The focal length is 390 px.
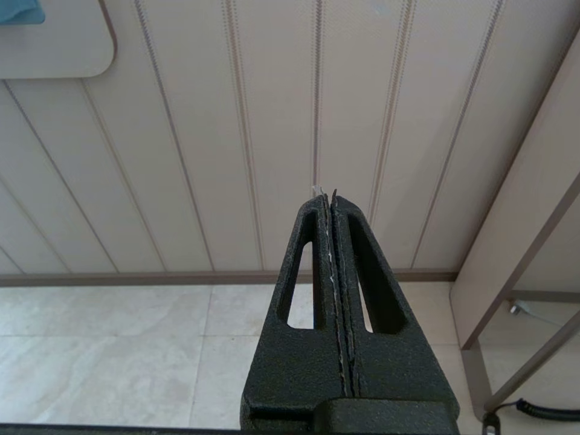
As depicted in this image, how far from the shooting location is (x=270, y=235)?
89.9 centimetres

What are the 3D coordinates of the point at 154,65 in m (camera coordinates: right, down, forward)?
(-0.204, -0.230, 0.599)

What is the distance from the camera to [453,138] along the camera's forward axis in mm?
701

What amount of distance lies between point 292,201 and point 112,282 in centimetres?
53.9

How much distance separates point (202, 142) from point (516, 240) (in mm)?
579

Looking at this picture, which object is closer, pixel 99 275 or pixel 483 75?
pixel 483 75

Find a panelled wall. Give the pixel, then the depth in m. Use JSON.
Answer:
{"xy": [244, 133], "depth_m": 0.694}

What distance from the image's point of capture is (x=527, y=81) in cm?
62.0

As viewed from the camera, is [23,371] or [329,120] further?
[23,371]

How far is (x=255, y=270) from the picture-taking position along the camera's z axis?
1.001m

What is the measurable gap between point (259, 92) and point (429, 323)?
0.679 meters

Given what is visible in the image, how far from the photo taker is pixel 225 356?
2.911 feet

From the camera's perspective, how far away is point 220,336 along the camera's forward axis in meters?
0.921

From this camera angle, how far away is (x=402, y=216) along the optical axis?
33.47 inches

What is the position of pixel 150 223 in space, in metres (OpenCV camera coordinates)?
(-0.303, 0.013, 0.861)

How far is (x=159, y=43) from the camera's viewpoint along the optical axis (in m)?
0.575

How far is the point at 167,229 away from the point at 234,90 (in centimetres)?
38.5

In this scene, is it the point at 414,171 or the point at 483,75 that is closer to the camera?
the point at 483,75
